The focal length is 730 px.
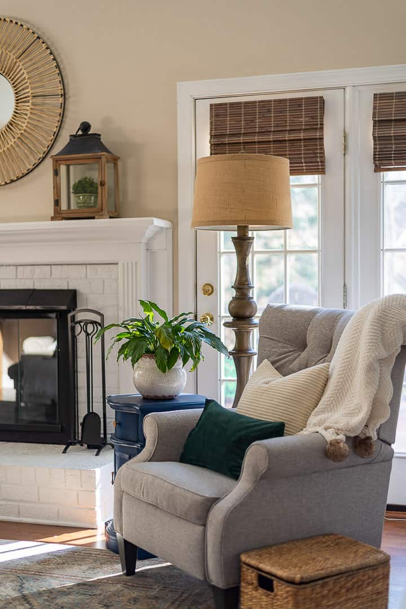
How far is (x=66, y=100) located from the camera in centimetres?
405

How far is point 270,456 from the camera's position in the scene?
7.54 feet

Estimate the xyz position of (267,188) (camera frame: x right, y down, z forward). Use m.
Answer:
(0.27, -0.49, 3.06)

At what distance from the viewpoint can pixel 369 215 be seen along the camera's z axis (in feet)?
12.0

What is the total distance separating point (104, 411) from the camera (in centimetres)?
377

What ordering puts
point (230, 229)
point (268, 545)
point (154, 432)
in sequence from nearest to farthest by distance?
1. point (268, 545)
2. point (154, 432)
3. point (230, 229)

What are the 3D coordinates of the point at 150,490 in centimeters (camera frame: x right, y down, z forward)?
(-19, 66, 258)

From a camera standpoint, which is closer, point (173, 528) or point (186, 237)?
point (173, 528)

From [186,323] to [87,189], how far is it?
0.90 m

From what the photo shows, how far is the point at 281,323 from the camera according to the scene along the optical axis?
10.1 feet

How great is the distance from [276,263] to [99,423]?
1245 millimetres

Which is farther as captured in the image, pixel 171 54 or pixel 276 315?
pixel 171 54

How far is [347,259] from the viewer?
12.0 feet

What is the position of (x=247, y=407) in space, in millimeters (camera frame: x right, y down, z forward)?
(171, 393, 2764)

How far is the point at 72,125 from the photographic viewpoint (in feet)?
13.3

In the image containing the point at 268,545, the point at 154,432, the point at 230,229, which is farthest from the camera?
the point at 230,229

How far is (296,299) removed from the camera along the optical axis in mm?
3779

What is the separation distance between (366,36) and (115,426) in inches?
88.4

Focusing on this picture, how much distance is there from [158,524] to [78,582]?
1.61 feet

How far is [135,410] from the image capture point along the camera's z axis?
119 inches

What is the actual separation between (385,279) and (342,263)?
23cm

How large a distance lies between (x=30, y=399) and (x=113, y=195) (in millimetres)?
1231

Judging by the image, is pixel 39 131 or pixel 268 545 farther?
pixel 39 131
